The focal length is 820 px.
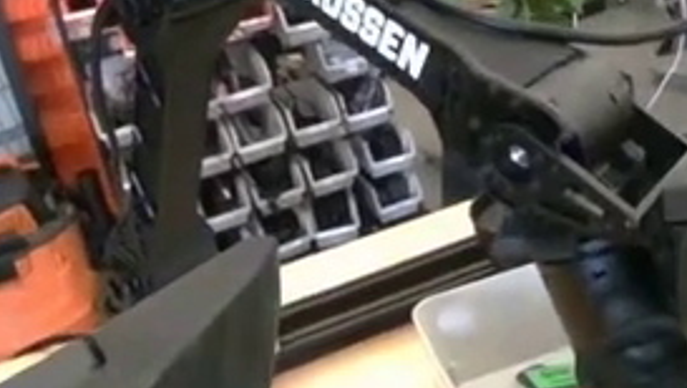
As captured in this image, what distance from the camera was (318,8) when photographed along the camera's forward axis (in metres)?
0.39

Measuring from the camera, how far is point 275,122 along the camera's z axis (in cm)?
235.1

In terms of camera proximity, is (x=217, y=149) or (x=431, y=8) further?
(x=217, y=149)

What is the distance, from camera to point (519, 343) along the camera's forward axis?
620 millimetres

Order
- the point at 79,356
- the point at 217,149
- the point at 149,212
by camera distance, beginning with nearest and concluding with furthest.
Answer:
the point at 79,356 → the point at 149,212 → the point at 217,149

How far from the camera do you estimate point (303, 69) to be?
2.38 metres

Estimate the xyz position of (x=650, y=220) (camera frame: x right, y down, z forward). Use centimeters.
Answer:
(12.4, 1.1, 32.3)

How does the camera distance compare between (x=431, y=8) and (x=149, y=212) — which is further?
(x=149, y=212)

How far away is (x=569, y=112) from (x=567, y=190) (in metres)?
0.03

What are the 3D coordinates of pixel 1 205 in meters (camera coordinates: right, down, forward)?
(-0.906, 0.026, 2.234)

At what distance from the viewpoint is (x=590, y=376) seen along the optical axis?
0.38 m

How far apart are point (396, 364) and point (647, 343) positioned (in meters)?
0.35

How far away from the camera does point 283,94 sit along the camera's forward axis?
237.7 cm

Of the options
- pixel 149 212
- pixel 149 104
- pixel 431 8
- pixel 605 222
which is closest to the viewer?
pixel 605 222

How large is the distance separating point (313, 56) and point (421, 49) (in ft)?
6.57

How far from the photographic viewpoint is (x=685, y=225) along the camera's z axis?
0.33 meters

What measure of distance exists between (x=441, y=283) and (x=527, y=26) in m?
0.41

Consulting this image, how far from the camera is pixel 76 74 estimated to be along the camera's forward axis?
2.41m

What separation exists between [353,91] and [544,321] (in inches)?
71.85

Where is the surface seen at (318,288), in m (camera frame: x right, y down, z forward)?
(-0.022, 0.088, 0.785)

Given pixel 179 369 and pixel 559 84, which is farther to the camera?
pixel 559 84

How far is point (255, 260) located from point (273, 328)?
0.034 ft

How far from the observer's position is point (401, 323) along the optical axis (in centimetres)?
73.0
